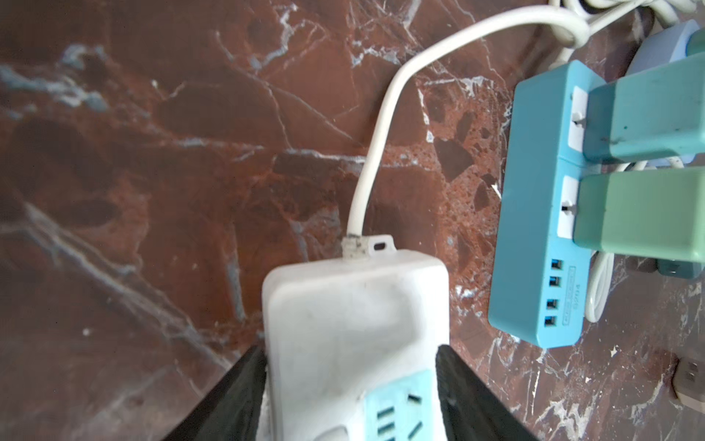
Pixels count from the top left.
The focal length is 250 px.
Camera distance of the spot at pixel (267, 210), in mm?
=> 108 mm
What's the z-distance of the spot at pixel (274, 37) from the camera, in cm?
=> 10.6 cm
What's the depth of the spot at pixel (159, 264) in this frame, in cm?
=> 9.3 cm
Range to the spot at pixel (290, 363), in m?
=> 0.084 m
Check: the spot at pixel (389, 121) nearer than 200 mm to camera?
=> yes
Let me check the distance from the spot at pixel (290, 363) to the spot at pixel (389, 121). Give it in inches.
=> 4.3 in
